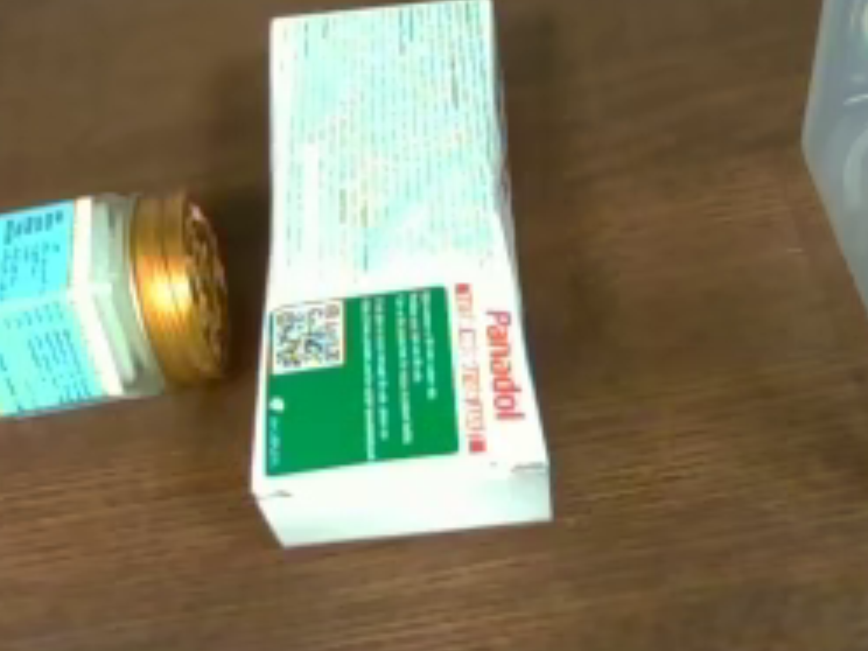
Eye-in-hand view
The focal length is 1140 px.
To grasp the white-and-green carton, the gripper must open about 4.6 cm.
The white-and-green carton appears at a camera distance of 19.8 cm.
